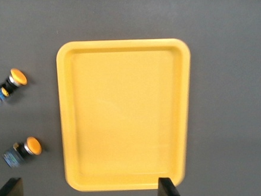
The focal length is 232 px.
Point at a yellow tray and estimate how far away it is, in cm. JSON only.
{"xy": [123, 112], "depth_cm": 51.3}
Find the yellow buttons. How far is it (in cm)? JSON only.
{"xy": [9, 85], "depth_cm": 47.5}
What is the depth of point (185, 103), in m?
0.483
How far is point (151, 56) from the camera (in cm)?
48.2
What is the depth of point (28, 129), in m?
0.528
